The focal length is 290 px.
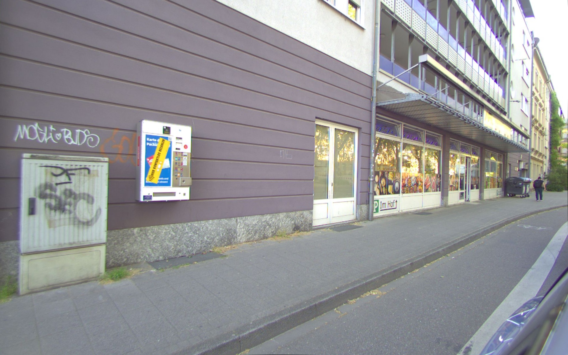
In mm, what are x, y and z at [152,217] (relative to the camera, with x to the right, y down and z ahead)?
(-1787, 590, 4124)

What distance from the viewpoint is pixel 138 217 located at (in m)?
4.00

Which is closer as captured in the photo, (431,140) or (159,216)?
(159,216)

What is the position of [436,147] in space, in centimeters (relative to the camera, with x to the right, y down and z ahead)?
(631, -105, 1188)

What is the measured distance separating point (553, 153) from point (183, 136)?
58780mm

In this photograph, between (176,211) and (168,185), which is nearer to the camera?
(168,185)

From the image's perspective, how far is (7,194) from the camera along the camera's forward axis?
311cm

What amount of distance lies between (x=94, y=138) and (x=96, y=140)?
0.06 m

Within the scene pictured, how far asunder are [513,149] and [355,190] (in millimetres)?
19728

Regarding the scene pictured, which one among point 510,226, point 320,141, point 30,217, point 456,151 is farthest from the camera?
point 456,151

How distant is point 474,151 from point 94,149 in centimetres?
1752

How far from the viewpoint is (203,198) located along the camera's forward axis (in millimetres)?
4678

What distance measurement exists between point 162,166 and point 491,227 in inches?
344

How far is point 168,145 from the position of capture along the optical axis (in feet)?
13.2

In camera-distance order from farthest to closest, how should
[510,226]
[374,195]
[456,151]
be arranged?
[456,151], [510,226], [374,195]

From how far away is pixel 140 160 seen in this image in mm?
3917

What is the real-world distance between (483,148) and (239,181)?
1718cm

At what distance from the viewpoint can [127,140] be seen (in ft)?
12.8

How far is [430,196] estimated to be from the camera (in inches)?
457

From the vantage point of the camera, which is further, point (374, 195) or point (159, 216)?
point (374, 195)

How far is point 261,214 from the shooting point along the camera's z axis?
5.51 meters

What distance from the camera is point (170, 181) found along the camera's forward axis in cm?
404

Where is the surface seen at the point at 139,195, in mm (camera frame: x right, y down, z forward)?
(-1869, 273, 3907)
